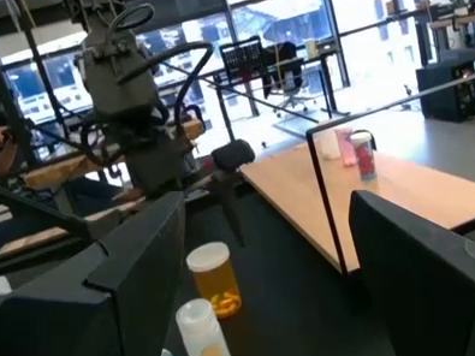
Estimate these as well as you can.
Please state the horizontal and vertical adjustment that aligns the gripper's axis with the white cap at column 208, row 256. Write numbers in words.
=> Four centimetres left / nineteen centimetres down.
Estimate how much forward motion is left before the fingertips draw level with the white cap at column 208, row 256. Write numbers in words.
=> Twenty-four centimetres.
